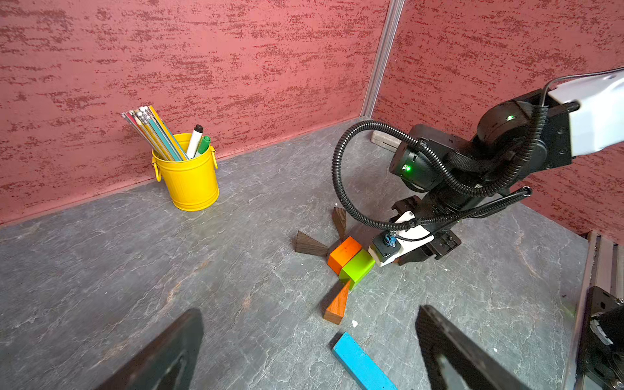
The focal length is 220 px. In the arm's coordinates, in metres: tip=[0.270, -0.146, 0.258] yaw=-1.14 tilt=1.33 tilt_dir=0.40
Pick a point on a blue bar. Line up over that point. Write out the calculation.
Blue bar: at (363, 364)
Spot straight below the gripper: below the image
Offset right in the image ≈ 0.095 m
Offset up in the image ≈ 0.041 m
Image right, in the arm's axes = (cos(yaw), sin(yaw)) = (cos(-1.14), sin(-1.14)) = (0.418, -0.909)
Image up, in the arm's axes = (-sin(yaw), cos(yaw)) = (0.909, 0.418)
Move = offset right * image right + offset up * image up = 0.095 * (0.418, -0.909) + 0.041 * (0.909, 0.418) = (0.077, -0.069) m
Target = tip + move = (0.270, -0.146) + (0.077, -0.069) = (0.347, -0.215) m
Distance to move = sqrt(0.077^2 + (-0.069)^2) = 0.103 m
Lined up before moving (within 0.02 m)? 0.103 >= 0.02, so no
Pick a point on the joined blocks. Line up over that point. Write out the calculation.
Joined blocks: at (354, 263)
Spot straight below the gripper: below the image
Offset right in the image ≈ 0.100 m
Offset up in the image ≈ 0.172 m
Image right, in the arm's axes = (cos(yaw), sin(yaw)) = (cos(-1.14), sin(-1.14)) = (0.418, -0.909)
Image up, in the arm's axes = (-sin(yaw), cos(yaw)) = (0.909, 0.418)
Move = offset right * image right + offset up * image up = 0.100 * (0.418, -0.909) + 0.172 * (0.909, 0.418) = (0.198, -0.019) m
Target = tip + move = (0.270, -0.146) + (0.198, -0.019) = (0.468, -0.165) m
Distance to move = sqrt(0.198^2 + (-0.019)^2) = 0.199 m
Lined up before moving (within 0.02 m)? 0.199 >= 0.02, so no
